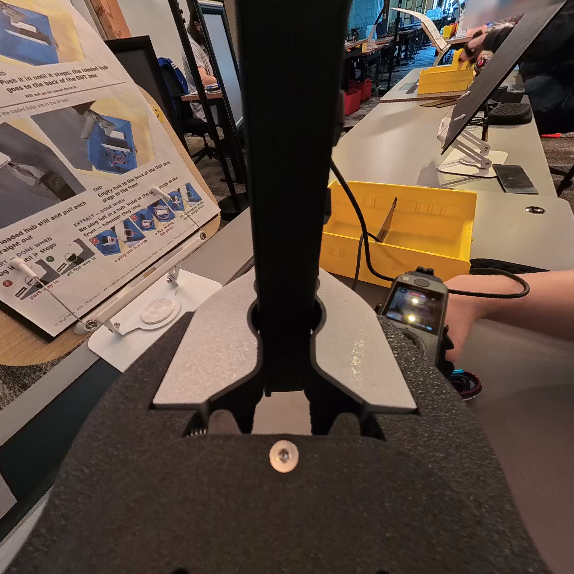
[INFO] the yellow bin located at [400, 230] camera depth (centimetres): 55.1
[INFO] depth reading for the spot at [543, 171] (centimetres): 72.7
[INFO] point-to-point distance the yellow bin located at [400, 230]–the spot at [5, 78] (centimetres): 63.1
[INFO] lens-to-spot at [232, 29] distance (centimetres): 328.8
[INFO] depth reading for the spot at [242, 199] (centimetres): 223.2
